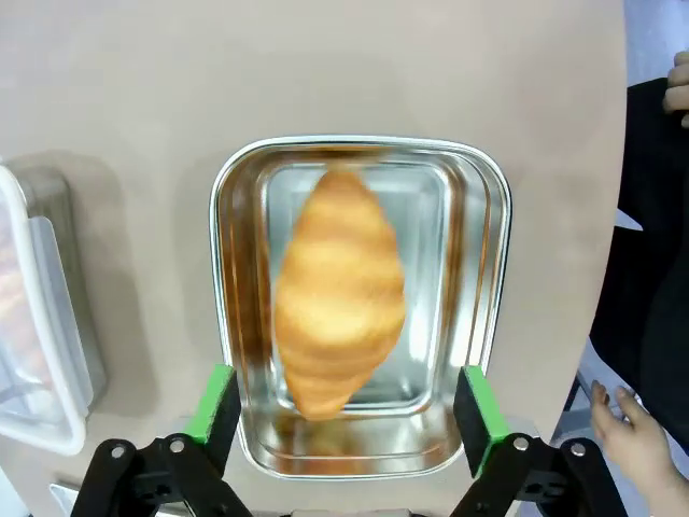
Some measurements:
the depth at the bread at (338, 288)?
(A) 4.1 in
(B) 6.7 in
B
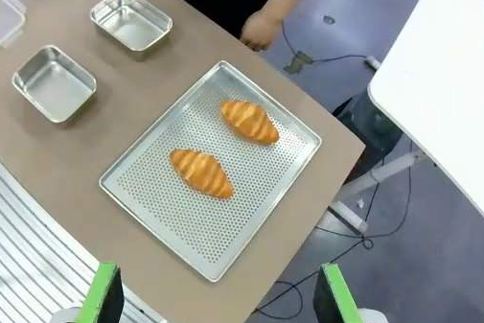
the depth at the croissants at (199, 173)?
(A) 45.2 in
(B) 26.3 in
B
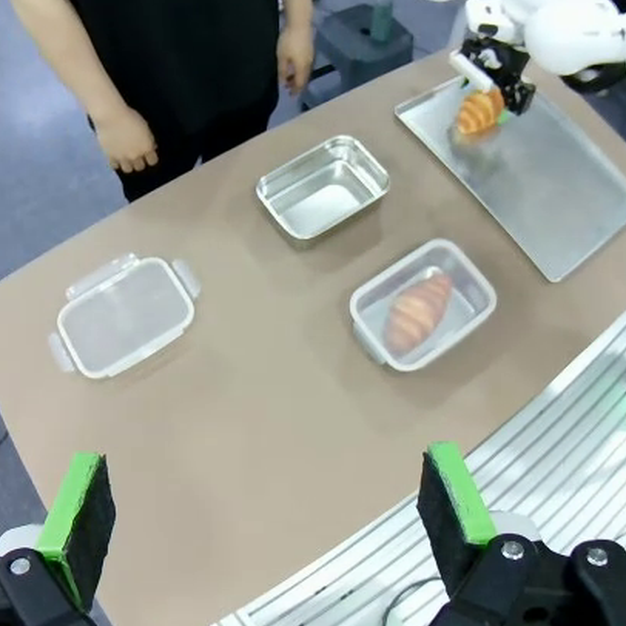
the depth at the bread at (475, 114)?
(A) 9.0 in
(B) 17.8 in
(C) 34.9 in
C
